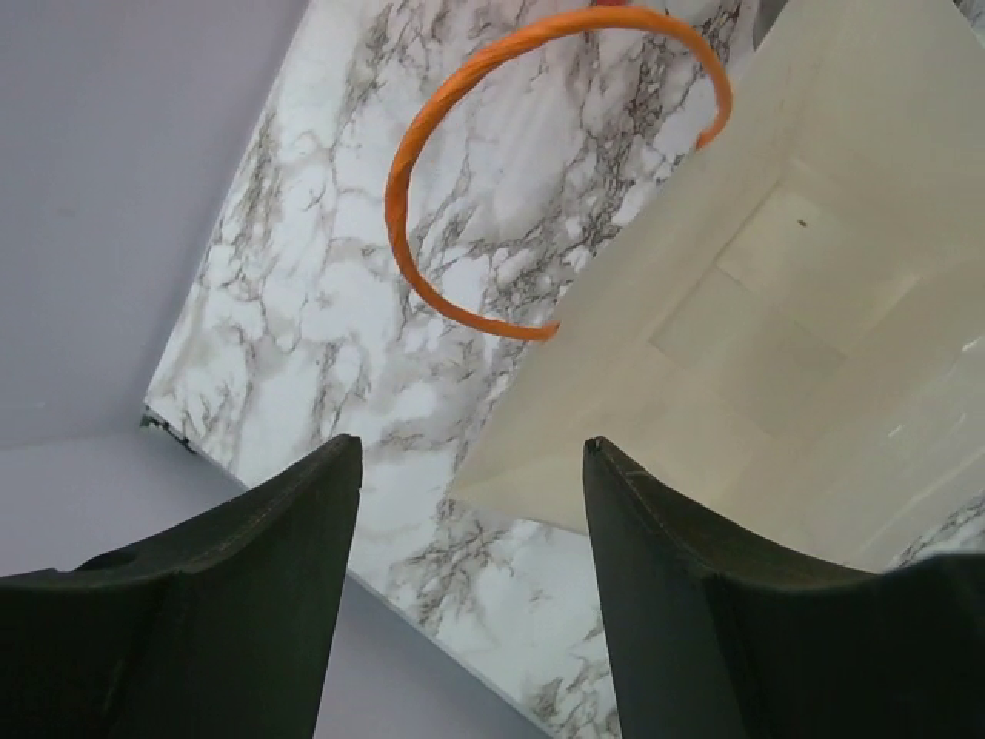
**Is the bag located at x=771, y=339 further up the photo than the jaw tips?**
Yes.

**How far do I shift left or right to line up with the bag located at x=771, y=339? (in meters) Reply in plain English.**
The side offset from the fingertips to the bag located at x=771, y=339 works out to 0.196 meters to the right.

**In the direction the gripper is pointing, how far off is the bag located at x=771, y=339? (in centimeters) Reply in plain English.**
The along-axis distance from the fingertips to the bag located at x=771, y=339 works out to 20.3 centimeters.

